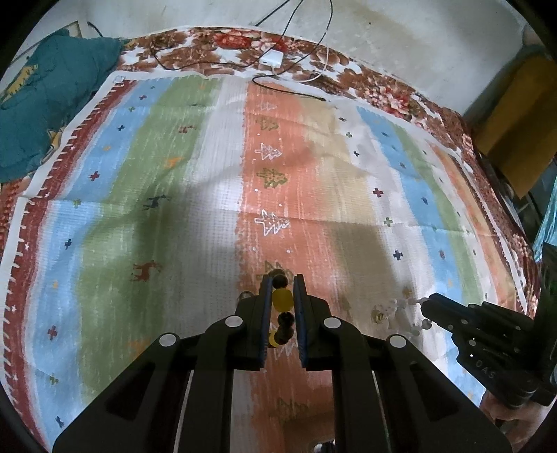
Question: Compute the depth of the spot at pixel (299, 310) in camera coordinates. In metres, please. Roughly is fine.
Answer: 0.09 m.

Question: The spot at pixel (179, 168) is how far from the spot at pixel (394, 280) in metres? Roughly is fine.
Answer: 0.34 m.

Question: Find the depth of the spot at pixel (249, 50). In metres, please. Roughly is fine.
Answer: 0.52 m.

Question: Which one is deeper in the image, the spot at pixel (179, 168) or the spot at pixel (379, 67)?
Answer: The spot at pixel (379, 67).

